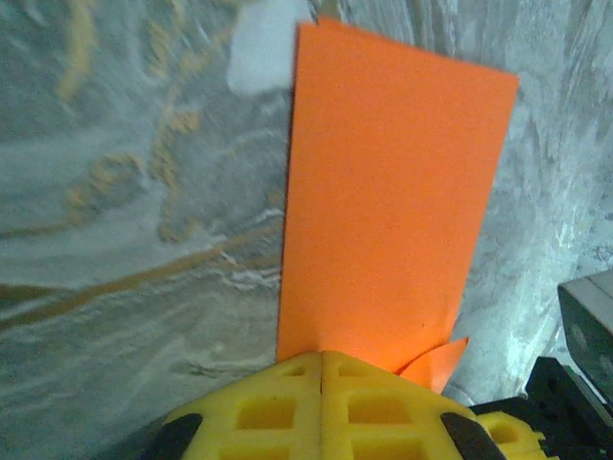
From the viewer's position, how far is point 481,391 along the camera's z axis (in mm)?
271

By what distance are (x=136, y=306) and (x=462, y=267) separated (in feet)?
0.440

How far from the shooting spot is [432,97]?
0.097 metres

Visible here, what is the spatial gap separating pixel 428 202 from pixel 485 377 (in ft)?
0.682

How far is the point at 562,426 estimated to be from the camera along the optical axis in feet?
0.521

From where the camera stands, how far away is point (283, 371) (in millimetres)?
80

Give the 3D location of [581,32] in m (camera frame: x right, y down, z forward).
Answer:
(0.136, -0.097, 0.185)

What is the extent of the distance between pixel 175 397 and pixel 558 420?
0.171m

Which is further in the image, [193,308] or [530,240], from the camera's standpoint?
[530,240]

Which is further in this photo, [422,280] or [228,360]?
[422,280]

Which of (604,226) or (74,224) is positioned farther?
(604,226)

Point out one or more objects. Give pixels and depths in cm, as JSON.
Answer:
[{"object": "main panel", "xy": [387, 210], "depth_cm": 9.8}]

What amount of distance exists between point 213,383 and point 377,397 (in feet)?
0.100

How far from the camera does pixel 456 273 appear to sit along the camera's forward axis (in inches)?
6.02

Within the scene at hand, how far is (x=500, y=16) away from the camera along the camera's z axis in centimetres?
11.3

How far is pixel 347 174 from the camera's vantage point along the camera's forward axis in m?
0.081

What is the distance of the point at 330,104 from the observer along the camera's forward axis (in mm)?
71

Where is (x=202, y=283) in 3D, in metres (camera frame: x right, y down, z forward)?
(-0.017, 0.009, 0.062)
